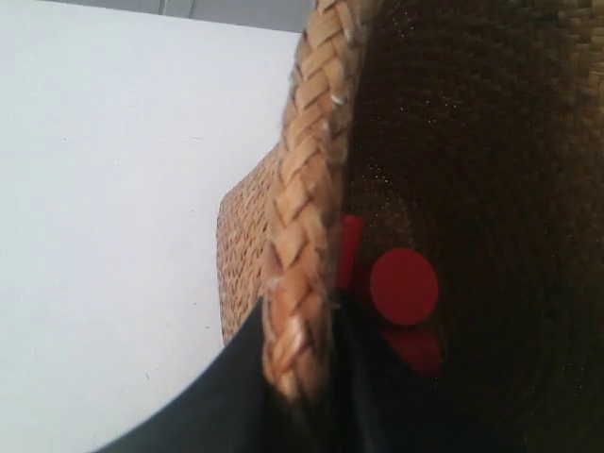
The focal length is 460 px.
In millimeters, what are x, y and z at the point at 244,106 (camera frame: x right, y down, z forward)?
(-57, -103, 481)

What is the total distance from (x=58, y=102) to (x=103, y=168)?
7.2 cm

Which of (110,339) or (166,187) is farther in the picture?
(166,187)

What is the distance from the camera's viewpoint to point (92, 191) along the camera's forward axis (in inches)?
15.02

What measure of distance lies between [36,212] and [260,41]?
11.85 inches

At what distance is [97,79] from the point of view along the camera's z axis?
1.404 feet

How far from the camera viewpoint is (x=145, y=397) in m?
0.332

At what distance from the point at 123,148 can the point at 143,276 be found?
0.384ft

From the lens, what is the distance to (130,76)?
1.453 feet

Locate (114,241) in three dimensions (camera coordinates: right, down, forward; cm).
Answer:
(-14.7, 2.8, 37.1)

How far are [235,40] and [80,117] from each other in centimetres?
19.4

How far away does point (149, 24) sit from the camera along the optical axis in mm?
480

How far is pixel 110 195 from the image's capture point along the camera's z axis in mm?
386

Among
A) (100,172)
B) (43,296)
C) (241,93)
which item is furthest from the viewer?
(241,93)

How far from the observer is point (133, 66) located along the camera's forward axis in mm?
449

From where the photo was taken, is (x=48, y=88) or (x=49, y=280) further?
(x=48, y=88)

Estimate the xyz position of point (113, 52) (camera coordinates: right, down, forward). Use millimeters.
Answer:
(-178, -146, 447)

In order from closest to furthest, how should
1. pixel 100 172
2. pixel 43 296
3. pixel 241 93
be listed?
pixel 43 296, pixel 100 172, pixel 241 93

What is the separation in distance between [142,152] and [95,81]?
8.1 centimetres

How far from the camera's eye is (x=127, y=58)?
450mm

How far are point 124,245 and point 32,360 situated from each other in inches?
3.94

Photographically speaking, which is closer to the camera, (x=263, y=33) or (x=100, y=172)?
(x=100, y=172)

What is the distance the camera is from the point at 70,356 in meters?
0.325
